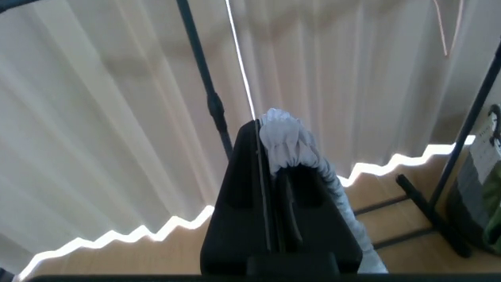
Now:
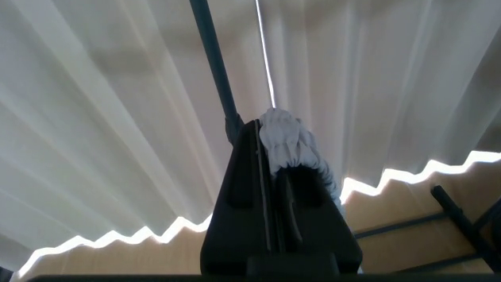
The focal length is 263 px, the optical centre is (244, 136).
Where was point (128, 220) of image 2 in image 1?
[127, 218]
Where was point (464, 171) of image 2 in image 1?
[424, 162]
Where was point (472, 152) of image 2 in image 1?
[428, 145]
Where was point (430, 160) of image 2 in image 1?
[395, 154]
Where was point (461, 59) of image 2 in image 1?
[398, 62]
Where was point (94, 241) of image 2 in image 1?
[93, 241]
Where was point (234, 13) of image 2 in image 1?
[215, 28]
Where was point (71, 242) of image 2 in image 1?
[71, 245]
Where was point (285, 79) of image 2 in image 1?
[258, 80]
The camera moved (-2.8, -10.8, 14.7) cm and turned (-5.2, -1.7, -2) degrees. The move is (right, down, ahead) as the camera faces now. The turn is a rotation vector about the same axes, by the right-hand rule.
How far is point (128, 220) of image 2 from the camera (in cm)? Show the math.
Same point in image 1: (127, 218)
Lens distortion: small
Corrected for the turn = (127, 218) rotated by (5.2, 1.7, 2) degrees = (136, 188)
Parallax in y = 188 − 220 = -32 px
Pixels from centre = 188 − 136 = 52 px
Depth = (focal length × move down − pixels from centre × move ahead) / parallax = (263 × (-10.8) − 52 × 14.7) / (-32) = (-2840.4 − 764.4) / (-32) = -3604.8 / (-32) = 112.7 cm
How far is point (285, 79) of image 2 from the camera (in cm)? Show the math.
Same point in image 1: (258, 80)
Lens distortion: small
Corrected for the turn = (258, 80) rotated by (5.2, 1.7, 2) degrees = (269, 55)
Parallax in y = 55 − 79 = -24 px
Pixels from centre = 55 − 136 = -81 px
Depth = (focal length × move down − pixels from centre × move ahead) / parallax = (263 × (-10.8) − (-81) × 14.7) / (-24) = (-2840.4 − (-1190.7)) / (-24) = -1649.7 / (-24) = 68.7 cm
